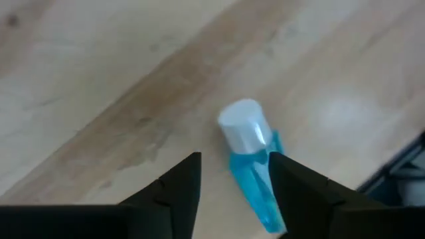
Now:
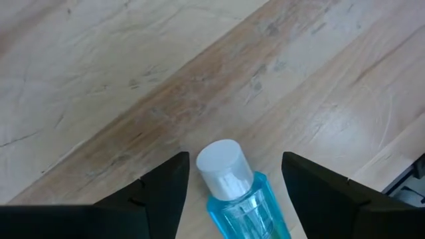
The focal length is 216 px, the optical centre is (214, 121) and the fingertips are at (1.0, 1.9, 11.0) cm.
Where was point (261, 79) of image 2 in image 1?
[273, 44]
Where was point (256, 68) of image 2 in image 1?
[267, 34]
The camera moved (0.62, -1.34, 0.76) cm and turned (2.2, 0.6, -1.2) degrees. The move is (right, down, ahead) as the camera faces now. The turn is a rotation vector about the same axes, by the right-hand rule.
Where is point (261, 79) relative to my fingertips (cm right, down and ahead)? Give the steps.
In image 1: (273, 44)
Lens distortion: small
Corrected for the turn = (273, 44) rotated by (-2.2, -0.6, 1.2) degrees = (271, 55)
Parallax in y = 55 - 79 = -24 px
Pixels from centre = 55 - 121 = -66 px
Depth = (focal length * move down - pixels from centre * move ahead) / parallax = (216 * (-1.34) - (-66) * 0.76) / (-24) = (-289.44 - (-50.16)) / (-24) = -239.28 / (-24) = 10.0 cm
Right of the camera = (x - centre x) * depth / focal length = (261 - 214) * 10.0 / 216 = 2.2 cm
Down from the camera = (y - centre y) * depth / focal length = (79 - 121) * 10.0 / 216 = -1.9 cm
From the fingertips = (right, down, depth) - fingertips = (2.2, -1.9, 10.0) - (1.0, 1.9, 11.0) = (1.2, -3.8, -1.0) cm
Between the fingers? no
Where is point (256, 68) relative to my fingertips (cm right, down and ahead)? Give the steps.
In image 1: (267, 34)
Lens distortion: small
Corrected for the turn = (267, 34) rotated by (-2.2, -0.6, 1.2) degrees = (266, 45)
Parallax in y = 45 - 68 = -23 px
Pixels from centre = 45 - 121 = -76 px
Depth = (focal length * move down - pixels from centre * move ahead) / parallax = (216 * (-1.34) - (-76) * 0.76) / (-23) = (-289.44 - (-57.76)) / (-23) = -231.68 / (-23) = 10.1 cm
Right of the camera = (x - centre x) * depth / focal length = (256 - 214) * 10.1 / 216 = 2.0 cm
Down from the camera = (y - centre y) * depth / focal length = (68 - 121) * 10.1 / 216 = -2.5 cm
From the fingertips = (right, down, depth) - fingertips = (2.0, -2.5, 10.1) - (1.0, 1.9, 11.0) = (1.0, -4.4, -0.9) cm
Between the fingers? no
